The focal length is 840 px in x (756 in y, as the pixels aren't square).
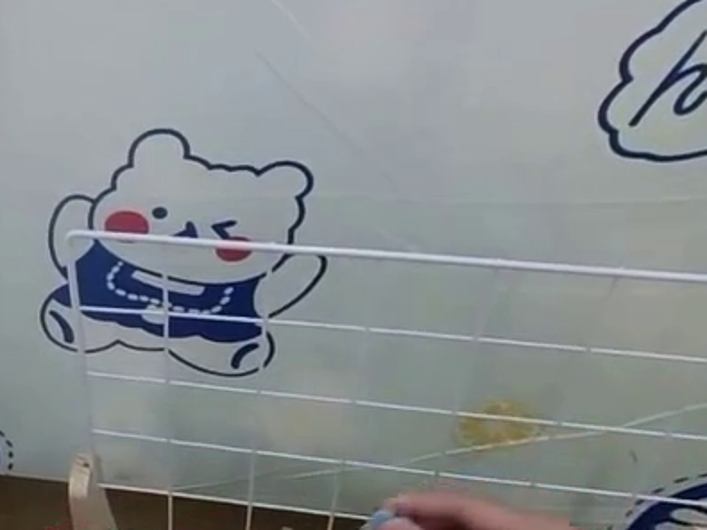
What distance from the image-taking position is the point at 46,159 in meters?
0.524

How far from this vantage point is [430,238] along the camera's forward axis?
555 mm

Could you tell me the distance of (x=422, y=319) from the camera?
0.603 meters

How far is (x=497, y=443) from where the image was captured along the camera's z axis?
667 millimetres

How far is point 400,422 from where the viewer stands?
66.6 centimetres

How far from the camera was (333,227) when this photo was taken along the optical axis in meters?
0.556

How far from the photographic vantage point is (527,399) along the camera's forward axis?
0.643m
